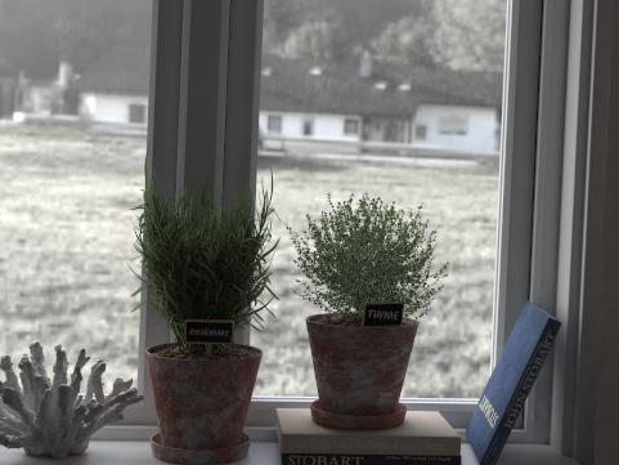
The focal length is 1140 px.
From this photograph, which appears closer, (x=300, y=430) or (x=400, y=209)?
(x=300, y=430)

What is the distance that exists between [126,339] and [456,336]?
48cm

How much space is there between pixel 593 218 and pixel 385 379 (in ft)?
1.20

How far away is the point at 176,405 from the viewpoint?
1.52 meters

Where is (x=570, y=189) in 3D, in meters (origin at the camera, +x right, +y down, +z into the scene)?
(0.37, -0.06, 1.60)

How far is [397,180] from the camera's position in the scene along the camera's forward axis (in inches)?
66.4

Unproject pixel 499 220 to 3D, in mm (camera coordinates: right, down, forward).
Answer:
(286, -17, 1699)

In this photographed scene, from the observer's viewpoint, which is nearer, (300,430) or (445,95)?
(300,430)

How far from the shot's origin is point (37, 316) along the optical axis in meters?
1.68

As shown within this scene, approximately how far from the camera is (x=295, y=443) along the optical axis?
1.50 m

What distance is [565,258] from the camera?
1.61m

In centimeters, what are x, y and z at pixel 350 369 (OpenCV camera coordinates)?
(6, 18, 152)

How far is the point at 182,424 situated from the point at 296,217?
349mm

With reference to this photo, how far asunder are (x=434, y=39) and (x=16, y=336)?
2.42 feet

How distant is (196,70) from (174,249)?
28cm

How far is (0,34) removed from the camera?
64.9 inches

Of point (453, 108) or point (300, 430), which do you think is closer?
point (300, 430)

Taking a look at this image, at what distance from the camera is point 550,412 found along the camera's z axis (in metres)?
1.67

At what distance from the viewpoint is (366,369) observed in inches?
59.7

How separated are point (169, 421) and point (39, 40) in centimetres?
57

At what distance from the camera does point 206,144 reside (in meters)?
1.62
